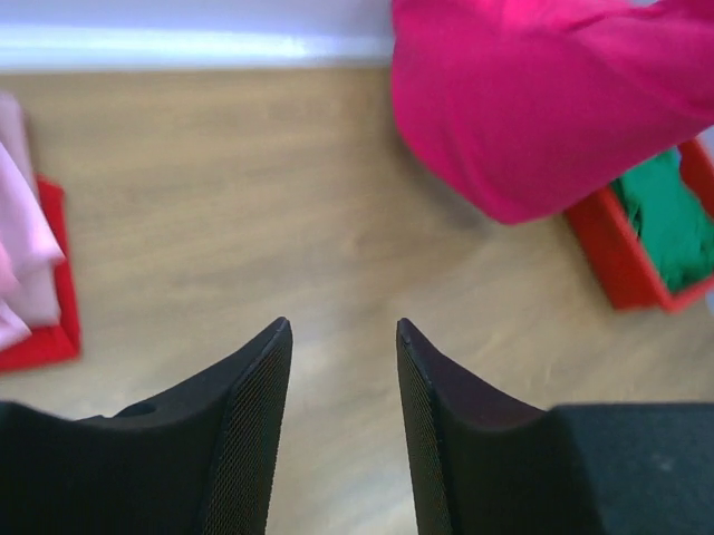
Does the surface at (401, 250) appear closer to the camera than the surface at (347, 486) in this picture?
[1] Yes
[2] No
2
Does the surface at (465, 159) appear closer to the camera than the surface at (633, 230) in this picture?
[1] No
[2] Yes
2
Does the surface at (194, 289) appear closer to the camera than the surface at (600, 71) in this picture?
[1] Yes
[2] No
2
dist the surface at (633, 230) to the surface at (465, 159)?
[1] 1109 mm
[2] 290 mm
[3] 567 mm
2
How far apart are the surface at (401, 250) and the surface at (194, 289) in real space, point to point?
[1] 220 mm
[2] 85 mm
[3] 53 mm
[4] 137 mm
1
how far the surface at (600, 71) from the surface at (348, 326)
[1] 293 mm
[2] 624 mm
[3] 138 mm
1
